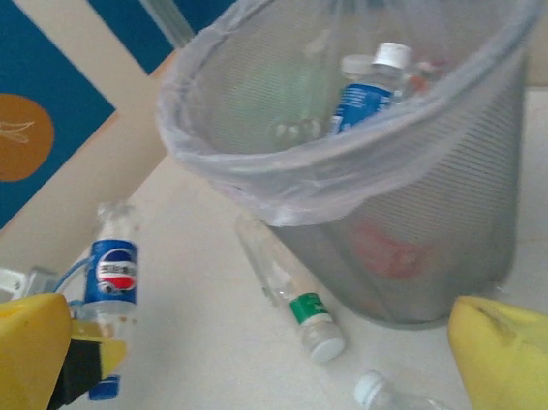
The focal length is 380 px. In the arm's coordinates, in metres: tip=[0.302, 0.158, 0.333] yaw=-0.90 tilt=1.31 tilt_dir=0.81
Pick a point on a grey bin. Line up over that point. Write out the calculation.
Grey bin: at (431, 197)
Where the gripper would land: below the picture
Offset right in the picture ≈ 0.057 m
Offset up in the picture ≈ 0.113 m
Picture right, in the arm's axes = (cos(yaw), sin(yaw)) = (cos(-0.90), sin(-0.90)) = (0.622, -0.783)
Picture up, in the arm's axes = (-sin(yaw), cos(yaw)) = (0.783, 0.622)
Move = offset right × picture right + offset up × picture up = 0.057 × (0.622, -0.783) + 0.113 × (0.783, 0.622) = (0.124, 0.026) m
Goal = tip + move = (0.302, 0.158) + (0.124, 0.026) = (0.426, 0.184) m
Distance to move = √(0.124² + 0.026²) = 0.127 m
Lined up already (within 0.02 m)? 0.127 ≥ 0.02, so no
